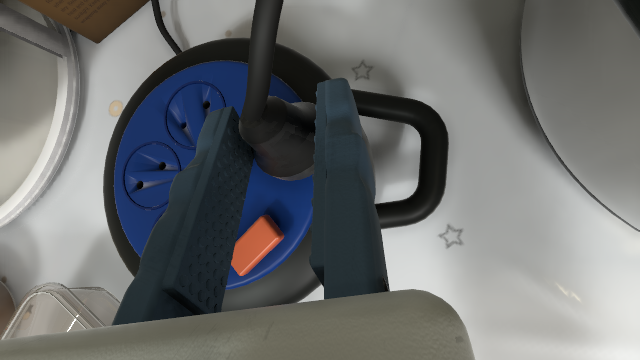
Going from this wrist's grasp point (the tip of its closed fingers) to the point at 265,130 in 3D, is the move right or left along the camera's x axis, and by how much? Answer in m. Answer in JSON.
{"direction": "left", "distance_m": 0.018}

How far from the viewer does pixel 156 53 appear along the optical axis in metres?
0.315

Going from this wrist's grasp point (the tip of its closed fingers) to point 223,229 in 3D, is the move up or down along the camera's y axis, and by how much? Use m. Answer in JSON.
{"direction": "down", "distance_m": 0.043}

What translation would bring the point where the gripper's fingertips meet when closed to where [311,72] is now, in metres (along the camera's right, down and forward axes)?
(-0.006, -0.035, 0.069)

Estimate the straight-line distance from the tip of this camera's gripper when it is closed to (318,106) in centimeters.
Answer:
1.9

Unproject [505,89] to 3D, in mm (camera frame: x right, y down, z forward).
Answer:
(128, -62, 241)

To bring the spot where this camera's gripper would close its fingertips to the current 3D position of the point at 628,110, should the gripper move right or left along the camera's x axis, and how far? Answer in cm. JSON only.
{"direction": "right", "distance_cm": 11.6}

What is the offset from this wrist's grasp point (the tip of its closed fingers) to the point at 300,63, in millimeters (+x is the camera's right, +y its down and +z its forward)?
(-13, -41, 71)

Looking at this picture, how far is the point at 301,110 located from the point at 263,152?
0.021 m

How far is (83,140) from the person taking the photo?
1.071 ft

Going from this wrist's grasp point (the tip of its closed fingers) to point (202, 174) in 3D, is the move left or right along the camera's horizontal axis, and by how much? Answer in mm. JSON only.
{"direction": "left", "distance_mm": 38}

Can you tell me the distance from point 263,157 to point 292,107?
2.5cm

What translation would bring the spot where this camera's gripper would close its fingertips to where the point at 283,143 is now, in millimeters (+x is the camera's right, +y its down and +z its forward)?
(-14, 16, -16)

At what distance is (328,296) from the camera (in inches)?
2.64

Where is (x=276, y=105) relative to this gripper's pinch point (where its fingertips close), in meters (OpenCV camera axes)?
(-0.015, 0.005, -0.025)

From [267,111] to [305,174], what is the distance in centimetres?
4.3

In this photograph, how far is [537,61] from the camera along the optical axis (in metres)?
0.189

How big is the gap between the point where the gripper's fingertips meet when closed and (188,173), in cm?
5.6

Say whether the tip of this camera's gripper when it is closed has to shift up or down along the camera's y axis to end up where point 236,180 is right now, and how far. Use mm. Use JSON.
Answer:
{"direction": "down", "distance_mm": 28}

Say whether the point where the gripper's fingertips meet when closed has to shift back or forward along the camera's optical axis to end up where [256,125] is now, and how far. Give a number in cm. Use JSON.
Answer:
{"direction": "back", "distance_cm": 2.7}
